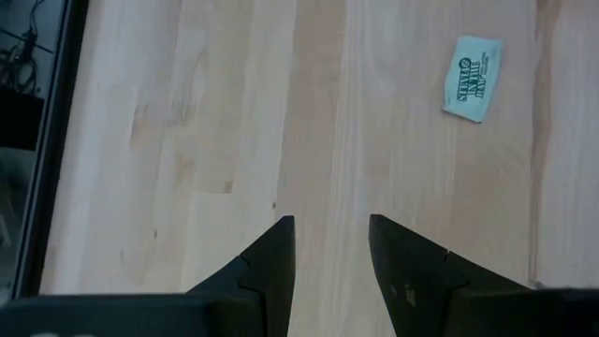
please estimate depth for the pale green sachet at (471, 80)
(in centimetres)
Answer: 22.0 cm.
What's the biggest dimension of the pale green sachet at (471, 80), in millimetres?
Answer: It measures roughly 59 mm.
